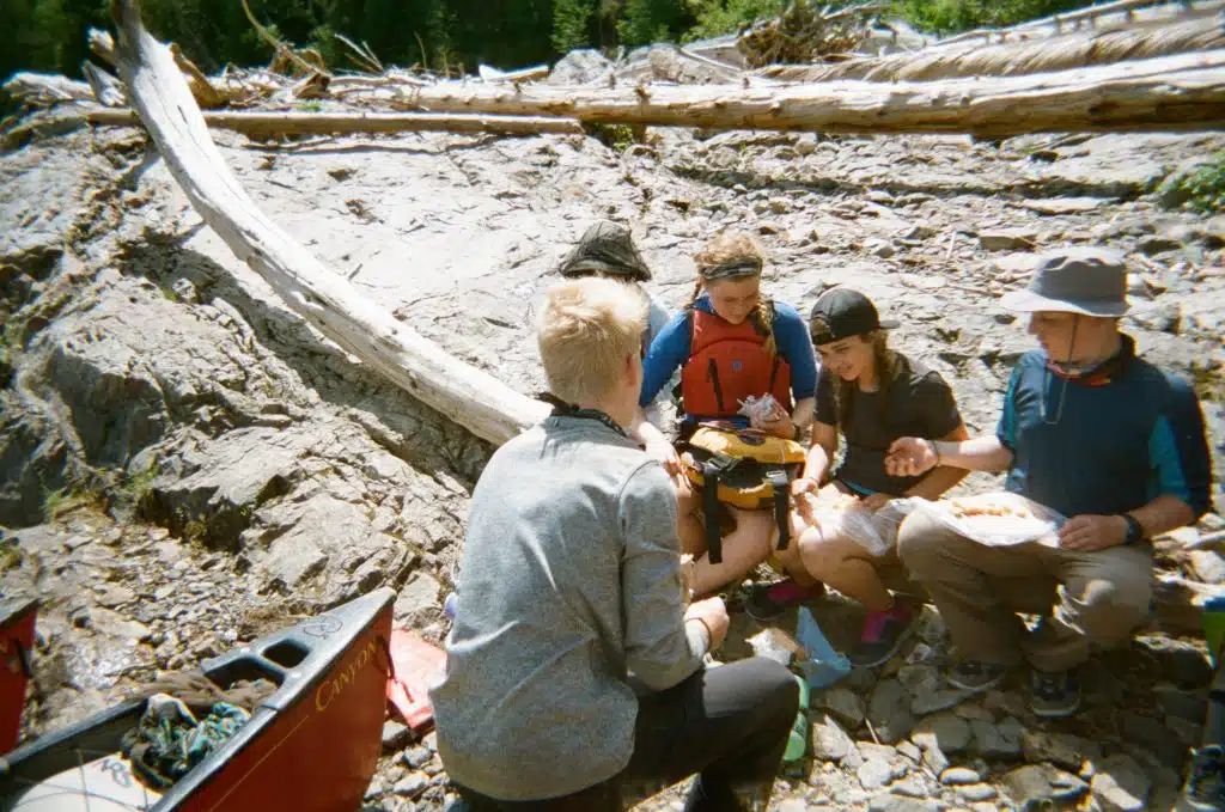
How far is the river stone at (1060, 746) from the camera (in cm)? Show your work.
Endpoints: (1022, 736), (1099, 756)
Physical size ≈ 27.0 cm
Size in pixels = √((1099 − 1022)² + (756 − 736)²) = 80 px
Focal length ≈ 790 px
Depth = focal length × physical size ÷ size in pixels = 790 × 27.0 ÷ 80 = 266.6 cm
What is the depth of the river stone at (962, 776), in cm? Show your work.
Endpoints: (938, 776), (981, 776)
Physical size ≈ 14.4 cm
Size in pixels = 981 − 938 = 43 px
Depth = focal length × physical size ÷ size in pixels = 790 × 14.4 ÷ 43 = 264.6 cm
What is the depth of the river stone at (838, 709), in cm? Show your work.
Endpoints: (815, 693), (863, 724)
Physical size ≈ 21.9 cm
Size in pixels = √((863 − 815)² + (724 − 693)²) = 57 px
Depth = focal length × physical size ÷ size in pixels = 790 × 21.9 ÷ 57 = 303.5 cm
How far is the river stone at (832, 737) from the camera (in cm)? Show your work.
Endpoints: (826, 714), (826, 760)
Physical size ≈ 16.8 cm
Size in pixels = 760 − 714 = 46 px
Depth = focal length × physical size ÷ size in pixels = 790 × 16.8 ÷ 46 = 288.5 cm
